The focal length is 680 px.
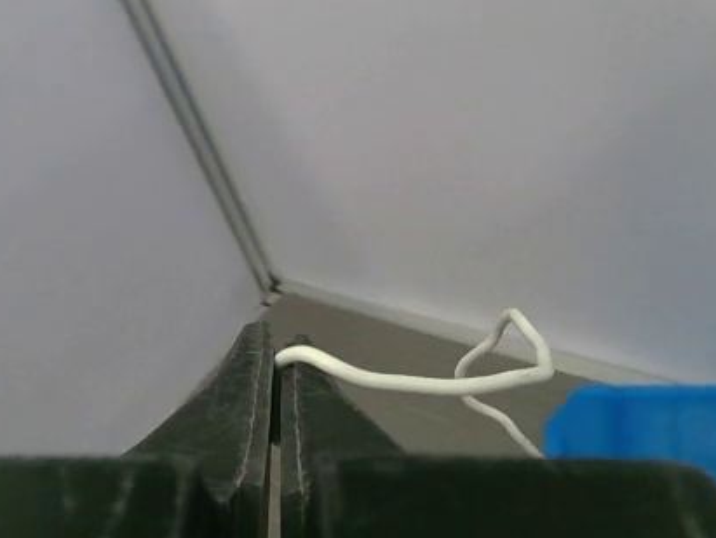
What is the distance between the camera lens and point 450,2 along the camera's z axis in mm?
597

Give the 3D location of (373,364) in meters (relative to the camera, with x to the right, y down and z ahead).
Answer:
(0.018, 0.121, 0.874)

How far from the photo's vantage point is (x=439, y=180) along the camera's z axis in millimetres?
745

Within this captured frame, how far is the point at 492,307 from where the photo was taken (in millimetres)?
837

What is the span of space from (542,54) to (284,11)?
0.894 feet

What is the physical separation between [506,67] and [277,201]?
41.3 cm

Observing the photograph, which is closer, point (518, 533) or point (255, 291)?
point (518, 533)

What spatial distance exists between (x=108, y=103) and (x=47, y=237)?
179 mm

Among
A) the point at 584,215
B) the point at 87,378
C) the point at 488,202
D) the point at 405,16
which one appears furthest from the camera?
the point at 87,378

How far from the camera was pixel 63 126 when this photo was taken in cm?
75.9

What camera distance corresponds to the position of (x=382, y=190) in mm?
806

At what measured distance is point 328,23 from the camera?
0.683 m

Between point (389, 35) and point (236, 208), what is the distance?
0.414 m

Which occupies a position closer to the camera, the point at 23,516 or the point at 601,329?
the point at 23,516

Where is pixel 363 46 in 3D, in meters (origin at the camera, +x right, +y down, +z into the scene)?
(0.004, -0.221, 0.678)

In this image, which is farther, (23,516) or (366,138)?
(366,138)

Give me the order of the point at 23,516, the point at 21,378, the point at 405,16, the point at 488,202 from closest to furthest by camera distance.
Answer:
the point at 23,516 < the point at 405,16 < the point at 488,202 < the point at 21,378

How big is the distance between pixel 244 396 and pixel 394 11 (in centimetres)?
59.3

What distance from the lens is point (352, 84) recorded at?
72.0 centimetres

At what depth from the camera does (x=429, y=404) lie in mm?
799

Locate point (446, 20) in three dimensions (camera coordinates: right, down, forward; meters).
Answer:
(0.078, -0.221, 0.611)

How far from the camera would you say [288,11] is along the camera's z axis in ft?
2.293

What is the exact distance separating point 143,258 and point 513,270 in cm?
47.0
